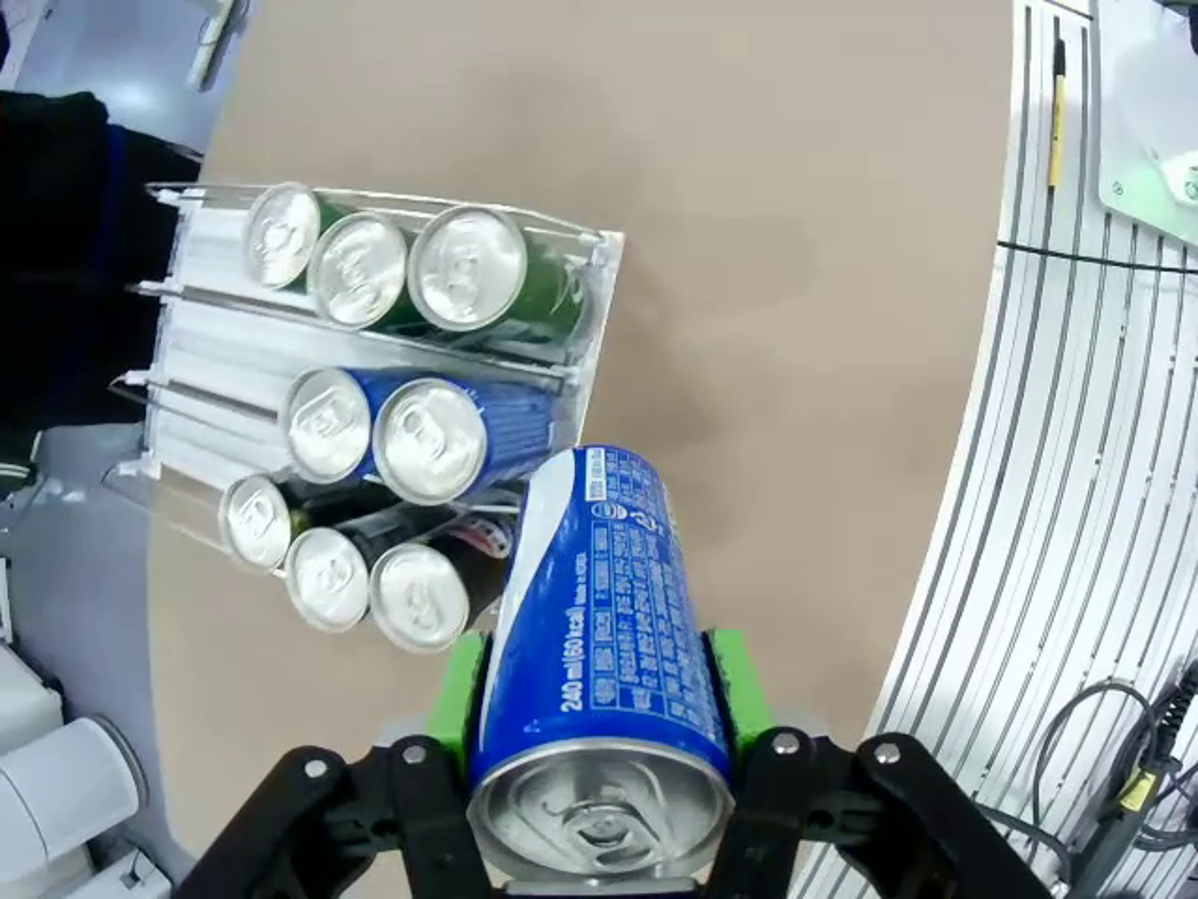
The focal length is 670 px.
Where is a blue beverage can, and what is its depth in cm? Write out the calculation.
Location: (330, 407)
Opposite edges: (349, 369), (349, 478)
Apparent span = 478 - 369 = 109 px
Real span ≈ 4.8 cm
Distance = focal length × real span / apparent span = 670 × 4.8 / 109 = 29.5 cm
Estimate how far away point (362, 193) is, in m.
0.422
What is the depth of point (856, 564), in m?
0.375
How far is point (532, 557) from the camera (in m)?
0.154
